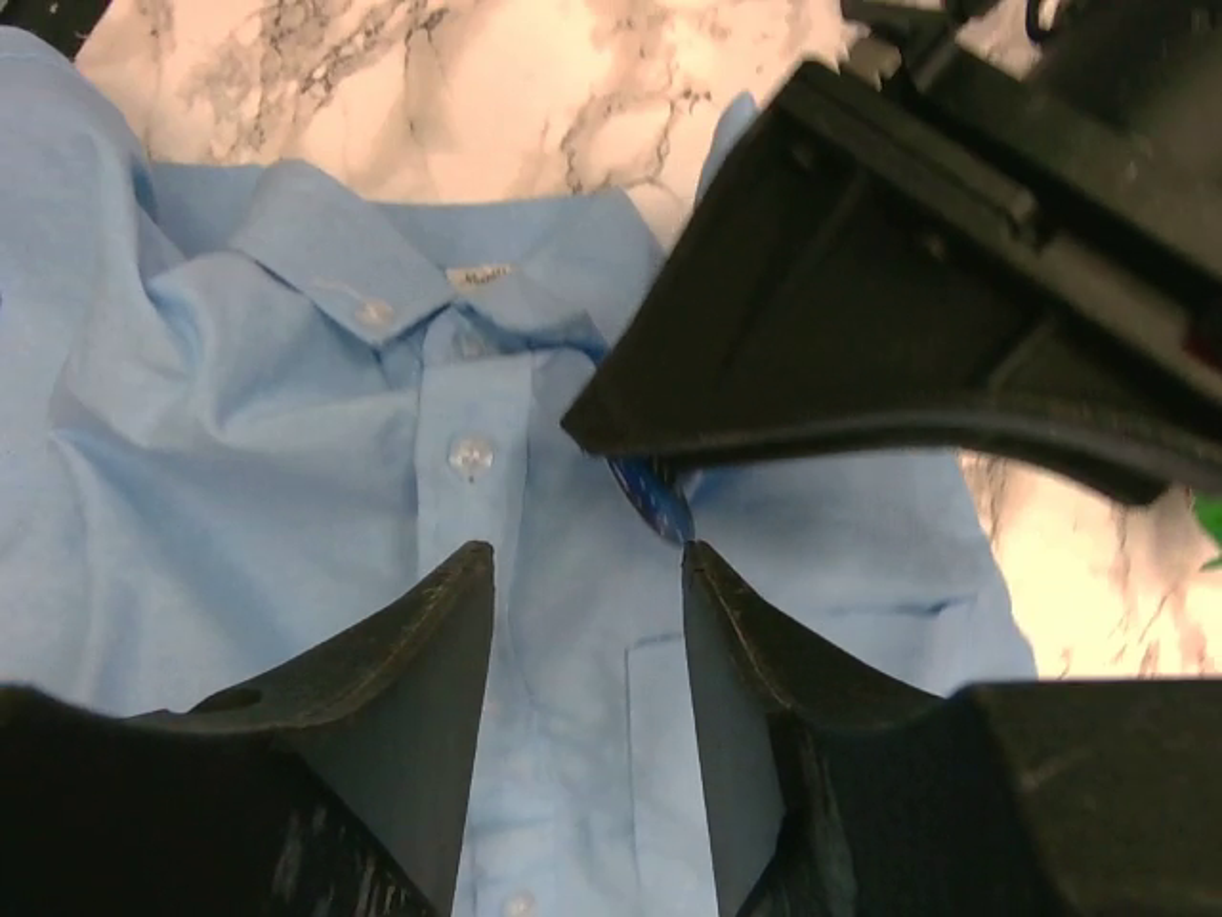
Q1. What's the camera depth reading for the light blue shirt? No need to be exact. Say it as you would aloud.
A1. Twenty-one centimetres

